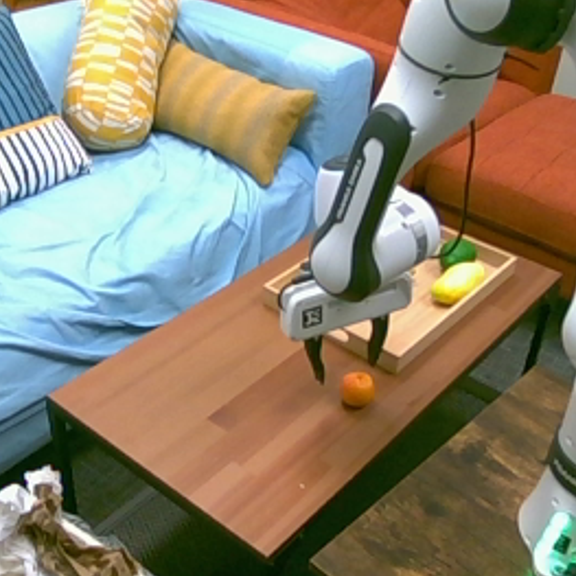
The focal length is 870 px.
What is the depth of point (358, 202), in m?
0.983
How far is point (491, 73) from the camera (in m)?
0.900
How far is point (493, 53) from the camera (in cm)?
87.9
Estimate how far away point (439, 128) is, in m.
0.924
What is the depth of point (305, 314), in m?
1.205
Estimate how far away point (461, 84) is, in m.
0.894
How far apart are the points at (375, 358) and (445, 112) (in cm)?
48.5
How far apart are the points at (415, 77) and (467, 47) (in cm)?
6.4
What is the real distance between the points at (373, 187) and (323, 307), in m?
0.289
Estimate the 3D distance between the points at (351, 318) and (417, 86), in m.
0.414
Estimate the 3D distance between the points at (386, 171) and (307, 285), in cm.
29.0
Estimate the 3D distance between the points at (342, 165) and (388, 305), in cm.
24.8
